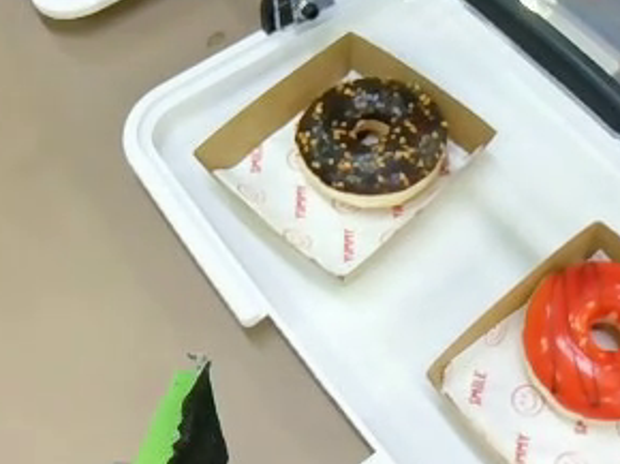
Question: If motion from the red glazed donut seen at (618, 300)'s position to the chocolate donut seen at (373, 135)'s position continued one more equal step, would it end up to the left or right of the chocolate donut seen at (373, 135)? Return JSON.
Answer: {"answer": "left"}

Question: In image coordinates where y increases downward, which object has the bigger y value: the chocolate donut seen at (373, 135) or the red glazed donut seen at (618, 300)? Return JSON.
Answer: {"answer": "the red glazed donut"}

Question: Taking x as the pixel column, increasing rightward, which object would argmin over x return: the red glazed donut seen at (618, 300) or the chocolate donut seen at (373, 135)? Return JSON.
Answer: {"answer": "the chocolate donut"}

